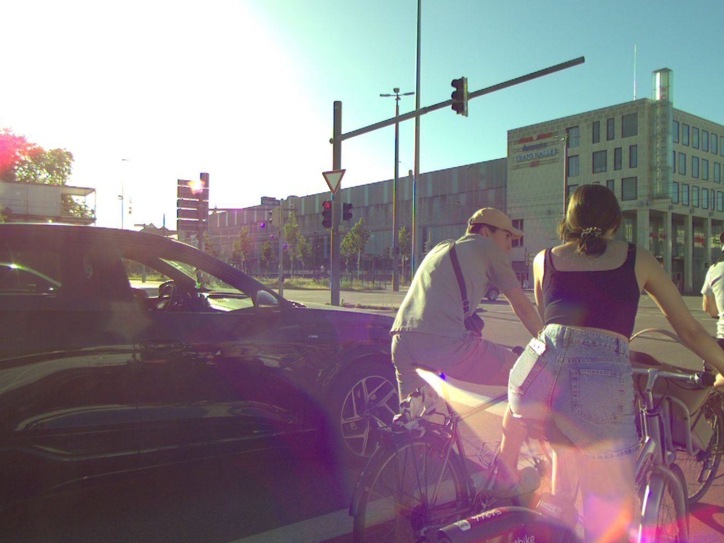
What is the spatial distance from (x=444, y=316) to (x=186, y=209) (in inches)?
1249

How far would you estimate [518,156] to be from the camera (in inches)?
2935

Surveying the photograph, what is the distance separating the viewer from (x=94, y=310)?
2.86 metres

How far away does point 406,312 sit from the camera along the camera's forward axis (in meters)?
2.57

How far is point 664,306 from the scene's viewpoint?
75.9 inches

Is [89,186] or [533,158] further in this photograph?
[533,158]

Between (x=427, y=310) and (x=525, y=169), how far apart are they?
75.6 metres

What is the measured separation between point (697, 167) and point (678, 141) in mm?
5340

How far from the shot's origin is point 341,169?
1614cm

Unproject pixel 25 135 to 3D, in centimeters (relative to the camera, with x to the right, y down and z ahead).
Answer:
(-4048, -1571, 6055)

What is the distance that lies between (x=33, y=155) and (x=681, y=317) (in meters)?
71.7

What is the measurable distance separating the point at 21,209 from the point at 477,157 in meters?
59.8

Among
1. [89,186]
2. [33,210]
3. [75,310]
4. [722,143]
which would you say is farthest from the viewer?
[722,143]

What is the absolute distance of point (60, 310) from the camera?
2.82 m

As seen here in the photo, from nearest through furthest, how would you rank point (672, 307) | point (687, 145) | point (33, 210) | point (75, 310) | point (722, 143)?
1. point (672, 307)
2. point (75, 310)
3. point (33, 210)
4. point (687, 145)
5. point (722, 143)

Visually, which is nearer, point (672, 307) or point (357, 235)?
point (672, 307)

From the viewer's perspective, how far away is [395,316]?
8.53 feet

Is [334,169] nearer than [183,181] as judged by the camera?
Yes

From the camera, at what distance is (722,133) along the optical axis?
76159mm

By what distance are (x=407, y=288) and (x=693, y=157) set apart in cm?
8101

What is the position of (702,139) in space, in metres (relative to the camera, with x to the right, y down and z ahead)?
(43.24, -16.27, 72.90)

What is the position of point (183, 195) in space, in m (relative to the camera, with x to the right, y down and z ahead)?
(-10.86, -4.45, 31.59)

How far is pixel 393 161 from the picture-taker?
4104 centimetres
